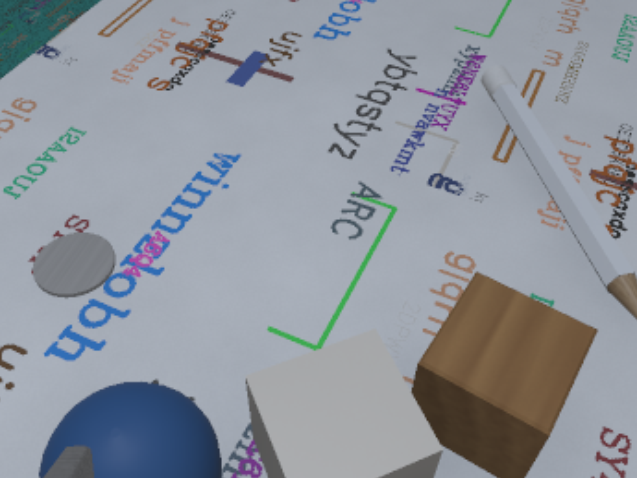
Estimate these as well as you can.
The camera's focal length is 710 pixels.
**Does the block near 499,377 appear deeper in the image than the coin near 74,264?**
No

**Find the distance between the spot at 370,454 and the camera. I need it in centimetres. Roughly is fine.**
Approximately 15 cm

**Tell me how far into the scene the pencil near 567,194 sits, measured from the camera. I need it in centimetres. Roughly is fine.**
Approximately 24 cm

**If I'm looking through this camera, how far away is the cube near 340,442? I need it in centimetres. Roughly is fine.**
Approximately 15 cm

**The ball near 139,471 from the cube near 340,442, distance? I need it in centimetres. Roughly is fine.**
Approximately 4 cm

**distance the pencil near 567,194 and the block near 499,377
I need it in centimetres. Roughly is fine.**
Approximately 9 cm

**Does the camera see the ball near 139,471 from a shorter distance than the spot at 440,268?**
Yes

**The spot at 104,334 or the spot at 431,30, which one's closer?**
The spot at 104,334

